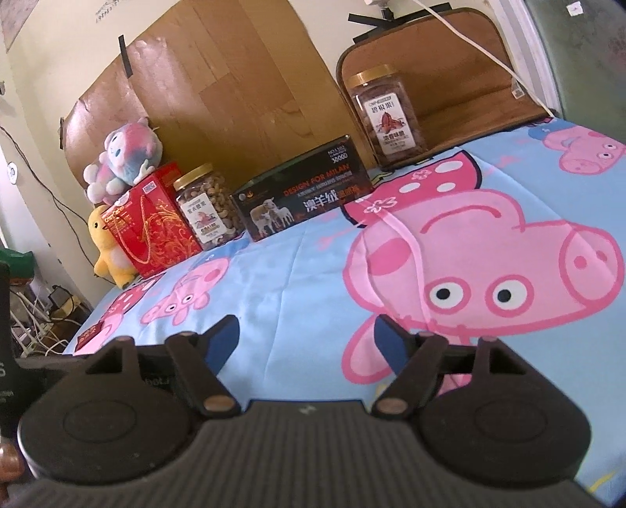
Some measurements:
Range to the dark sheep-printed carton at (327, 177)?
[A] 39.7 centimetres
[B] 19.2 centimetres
A
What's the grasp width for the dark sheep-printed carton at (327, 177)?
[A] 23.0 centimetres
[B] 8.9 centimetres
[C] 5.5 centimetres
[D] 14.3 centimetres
B
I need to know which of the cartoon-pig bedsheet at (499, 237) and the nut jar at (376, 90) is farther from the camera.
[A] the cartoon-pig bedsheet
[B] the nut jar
B
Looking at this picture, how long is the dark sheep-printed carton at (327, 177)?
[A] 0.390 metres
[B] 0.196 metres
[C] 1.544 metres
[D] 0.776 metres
B
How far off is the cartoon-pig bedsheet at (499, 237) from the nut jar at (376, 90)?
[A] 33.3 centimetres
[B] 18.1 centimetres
A
